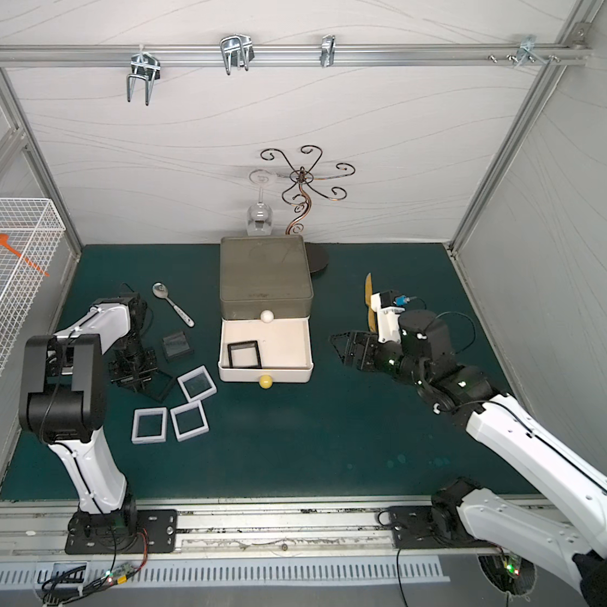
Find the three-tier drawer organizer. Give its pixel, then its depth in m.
(266, 296), 0.853 m
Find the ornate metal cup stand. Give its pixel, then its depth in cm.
(296, 194), 87.2 cm
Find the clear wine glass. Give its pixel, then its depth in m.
(259, 215), 0.971 m
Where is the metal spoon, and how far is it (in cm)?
(158, 289), 111.0 cm
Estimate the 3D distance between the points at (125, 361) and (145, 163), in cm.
54.4
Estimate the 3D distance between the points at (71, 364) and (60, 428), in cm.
8.6
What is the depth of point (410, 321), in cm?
60.7
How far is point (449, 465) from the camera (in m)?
0.827
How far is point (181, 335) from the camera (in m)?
1.023
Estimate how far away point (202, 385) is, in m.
0.941
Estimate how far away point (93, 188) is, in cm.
109.8
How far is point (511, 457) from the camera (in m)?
0.500
